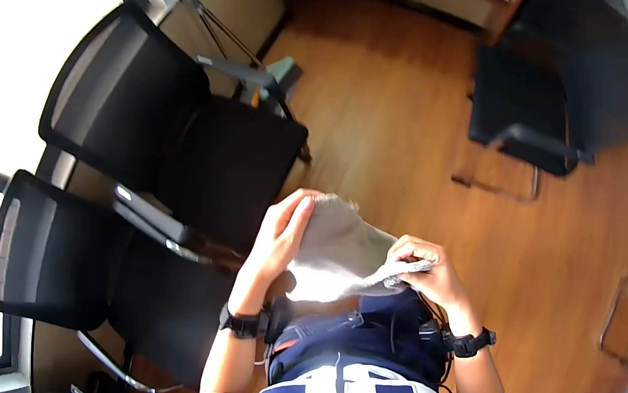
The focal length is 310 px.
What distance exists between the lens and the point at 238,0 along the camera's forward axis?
116.0cm

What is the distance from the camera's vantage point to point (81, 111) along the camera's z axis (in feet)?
2.440

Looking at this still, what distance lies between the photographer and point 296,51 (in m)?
1.594

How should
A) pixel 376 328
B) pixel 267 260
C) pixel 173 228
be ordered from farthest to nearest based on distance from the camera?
pixel 173 228 → pixel 376 328 → pixel 267 260

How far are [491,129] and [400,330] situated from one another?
33.25 inches

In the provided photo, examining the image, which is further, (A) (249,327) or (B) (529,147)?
(B) (529,147)

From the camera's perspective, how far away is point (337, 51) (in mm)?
1575

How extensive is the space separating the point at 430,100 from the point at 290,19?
0.959 metres

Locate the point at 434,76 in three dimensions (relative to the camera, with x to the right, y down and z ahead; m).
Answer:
(0.637, -0.645, 1.460)

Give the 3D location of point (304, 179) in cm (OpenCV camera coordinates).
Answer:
(-4.2, -7.9, 142.9)

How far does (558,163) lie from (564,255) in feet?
1.985

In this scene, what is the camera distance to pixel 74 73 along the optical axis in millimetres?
679

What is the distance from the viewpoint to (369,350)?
0.405 metres

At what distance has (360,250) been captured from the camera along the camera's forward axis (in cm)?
40.9

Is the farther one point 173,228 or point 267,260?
point 173,228

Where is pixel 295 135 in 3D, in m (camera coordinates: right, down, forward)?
(-0.065, -0.208, 1.042)

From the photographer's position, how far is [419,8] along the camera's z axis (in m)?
1.542

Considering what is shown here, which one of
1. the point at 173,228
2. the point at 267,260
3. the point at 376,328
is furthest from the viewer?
the point at 173,228

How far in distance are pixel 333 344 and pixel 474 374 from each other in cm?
21.1

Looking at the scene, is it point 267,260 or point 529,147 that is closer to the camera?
point 267,260

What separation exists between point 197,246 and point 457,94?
142.9 centimetres

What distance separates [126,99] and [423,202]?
129.5 centimetres

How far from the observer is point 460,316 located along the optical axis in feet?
1.110
